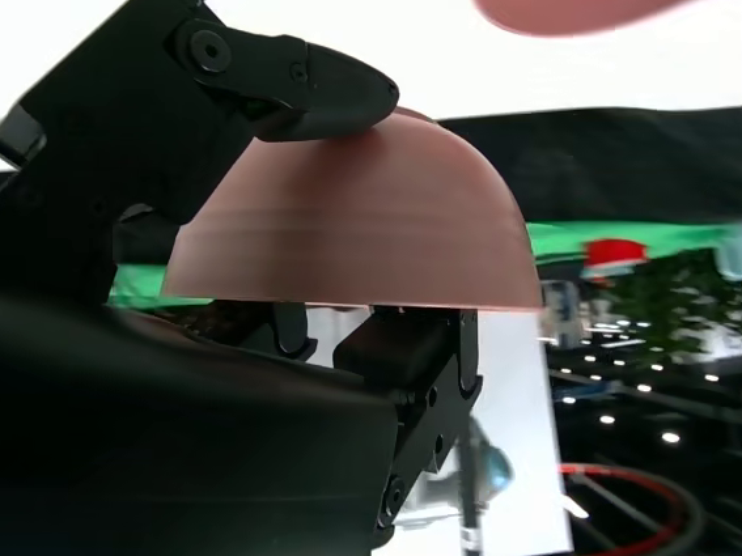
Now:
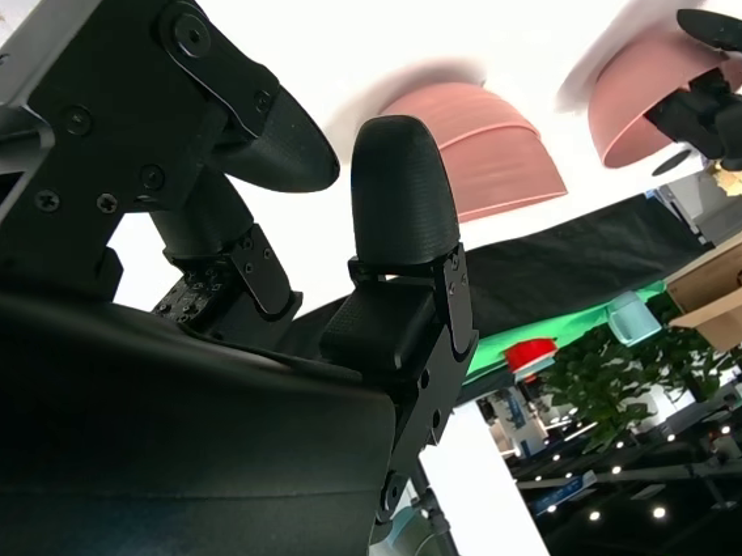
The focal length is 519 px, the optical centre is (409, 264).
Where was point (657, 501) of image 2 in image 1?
[672, 427]
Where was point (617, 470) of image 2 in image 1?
[645, 388]
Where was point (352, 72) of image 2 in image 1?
out of view
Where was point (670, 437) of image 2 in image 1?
[711, 377]
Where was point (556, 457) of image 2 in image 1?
[590, 358]
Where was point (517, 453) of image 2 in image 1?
[554, 342]
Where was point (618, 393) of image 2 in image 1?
[676, 321]
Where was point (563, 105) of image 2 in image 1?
out of view
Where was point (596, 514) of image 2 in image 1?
[608, 419]
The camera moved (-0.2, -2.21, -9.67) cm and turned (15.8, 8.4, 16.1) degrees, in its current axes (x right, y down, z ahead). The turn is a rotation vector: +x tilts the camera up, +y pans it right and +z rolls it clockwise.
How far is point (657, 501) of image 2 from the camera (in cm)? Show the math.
Match in image 1: (672, 427)
Lens distortion: small
Without the rotation = (672, 427) rotated by (-15.8, -8.4, -16.1) degrees = (661, 506)
Disparity in y = 506 - 501 = 5 px, too small to triangulate
Depth by eye ≈ 448.5 cm
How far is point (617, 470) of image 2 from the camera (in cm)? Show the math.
Match in image 1: (645, 388)
Lens distortion: small
Without the rotation = (645, 388) rotated by (-15.8, -8.4, -16.1) degrees = (621, 474)
Disparity in x = 621 - 617 = 4 px, too small to triangulate
Depth by eye ≈ 469.8 cm
